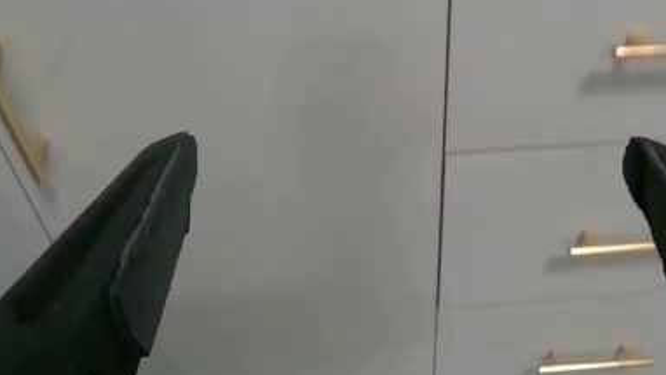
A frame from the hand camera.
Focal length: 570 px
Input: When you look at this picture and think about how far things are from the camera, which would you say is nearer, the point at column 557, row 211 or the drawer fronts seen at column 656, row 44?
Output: The drawer fronts seen at column 656, row 44.
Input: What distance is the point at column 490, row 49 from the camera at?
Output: 435 millimetres.
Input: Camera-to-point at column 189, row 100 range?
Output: 470 millimetres.
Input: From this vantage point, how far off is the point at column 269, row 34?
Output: 430 millimetres.
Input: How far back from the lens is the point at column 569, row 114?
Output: 472 millimetres.
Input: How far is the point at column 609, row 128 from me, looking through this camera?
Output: 481 millimetres.
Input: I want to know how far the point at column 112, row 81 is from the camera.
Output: 460 millimetres.
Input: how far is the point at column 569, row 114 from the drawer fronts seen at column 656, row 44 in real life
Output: 85 millimetres.
